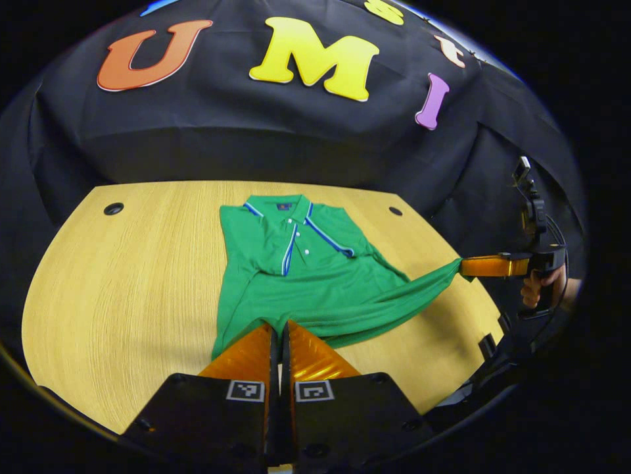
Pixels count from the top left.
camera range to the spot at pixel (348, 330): 24 centimeters
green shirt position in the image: (298, 276)
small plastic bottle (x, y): not in this picture
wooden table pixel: (128, 296)
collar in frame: true
